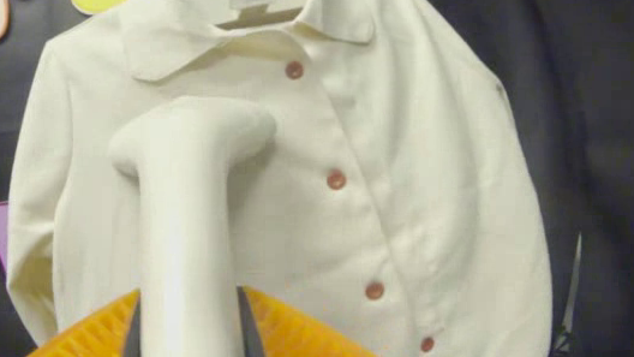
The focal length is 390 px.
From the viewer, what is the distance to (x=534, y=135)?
2.518 feet

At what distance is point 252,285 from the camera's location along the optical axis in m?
0.254

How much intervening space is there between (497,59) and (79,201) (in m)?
0.866

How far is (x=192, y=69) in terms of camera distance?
0.892 feet

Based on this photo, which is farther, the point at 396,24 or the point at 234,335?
the point at 396,24

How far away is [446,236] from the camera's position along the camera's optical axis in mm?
305

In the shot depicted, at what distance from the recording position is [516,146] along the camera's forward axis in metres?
0.349

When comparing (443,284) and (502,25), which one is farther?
(502,25)

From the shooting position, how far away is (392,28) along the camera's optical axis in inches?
13.82

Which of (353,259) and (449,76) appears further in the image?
(449,76)

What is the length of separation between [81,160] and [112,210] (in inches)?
1.92

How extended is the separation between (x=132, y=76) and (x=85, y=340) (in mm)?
234

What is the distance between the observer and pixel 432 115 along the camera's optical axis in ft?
1.087

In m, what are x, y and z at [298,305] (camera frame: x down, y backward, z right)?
(0.100, -0.260, -0.008)

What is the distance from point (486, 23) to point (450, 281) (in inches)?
30.38

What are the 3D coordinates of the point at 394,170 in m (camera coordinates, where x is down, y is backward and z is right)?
(-0.006, -0.309, 0.062)

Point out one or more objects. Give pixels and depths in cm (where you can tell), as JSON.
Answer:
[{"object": "cream shirt", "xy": [369, 207], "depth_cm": 28.9}, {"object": "garment steamer", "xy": [189, 255]}]

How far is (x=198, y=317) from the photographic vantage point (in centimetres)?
10.8
